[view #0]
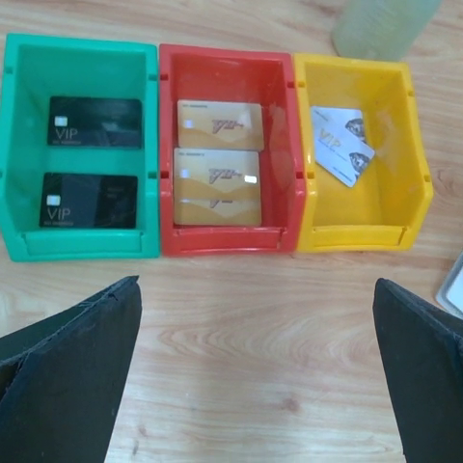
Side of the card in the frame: left.
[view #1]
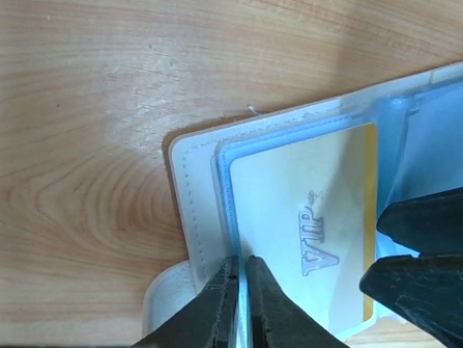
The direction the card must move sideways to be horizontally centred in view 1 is left.
